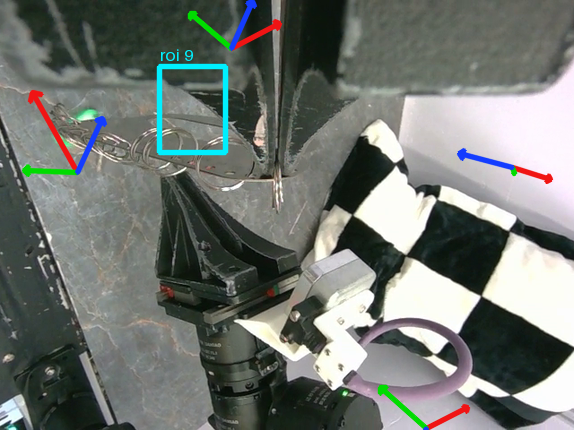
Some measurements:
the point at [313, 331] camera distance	20 cm
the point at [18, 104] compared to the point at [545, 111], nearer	The point at [18, 104]
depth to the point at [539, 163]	71 cm
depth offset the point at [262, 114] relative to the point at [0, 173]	-26 cm
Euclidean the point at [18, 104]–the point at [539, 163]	79 cm
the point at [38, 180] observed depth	38 cm
